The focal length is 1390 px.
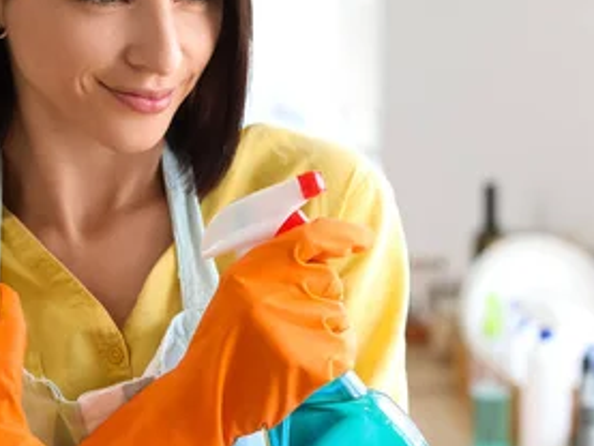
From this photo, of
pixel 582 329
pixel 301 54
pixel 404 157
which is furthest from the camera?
pixel 301 54

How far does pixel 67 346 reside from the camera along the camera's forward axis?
1060mm

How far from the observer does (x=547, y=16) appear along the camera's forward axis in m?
2.34

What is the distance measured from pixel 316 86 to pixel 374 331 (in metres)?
3.50

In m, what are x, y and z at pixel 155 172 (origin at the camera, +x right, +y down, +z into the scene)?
(-0.12, -0.04, 1.15)

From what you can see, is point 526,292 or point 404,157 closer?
point 526,292

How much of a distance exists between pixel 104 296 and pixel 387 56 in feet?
7.34

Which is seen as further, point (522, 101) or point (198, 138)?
point (522, 101)

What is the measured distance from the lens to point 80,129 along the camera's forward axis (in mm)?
1101

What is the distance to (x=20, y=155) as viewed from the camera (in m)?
1.15

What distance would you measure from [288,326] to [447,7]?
6.76ft

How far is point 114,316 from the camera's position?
110 cm

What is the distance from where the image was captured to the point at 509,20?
2515 mm

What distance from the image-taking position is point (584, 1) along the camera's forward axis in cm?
219

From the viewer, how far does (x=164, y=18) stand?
3.20 ft

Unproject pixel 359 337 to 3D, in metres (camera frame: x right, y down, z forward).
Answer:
(0.05, 0.09, 1.05)

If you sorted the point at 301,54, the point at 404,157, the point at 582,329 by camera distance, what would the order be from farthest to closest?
1. the point at 301,54
2. the point at 404,157
3. the point at 582,329

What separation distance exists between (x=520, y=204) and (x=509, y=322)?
1.43ft

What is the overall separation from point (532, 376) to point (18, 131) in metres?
1.04

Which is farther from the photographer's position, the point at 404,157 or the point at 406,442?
the point at 404,157

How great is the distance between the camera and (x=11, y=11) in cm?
103

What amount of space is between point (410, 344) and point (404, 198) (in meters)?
0.60

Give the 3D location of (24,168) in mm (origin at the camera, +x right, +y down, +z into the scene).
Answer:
(-222, -45, 1146)
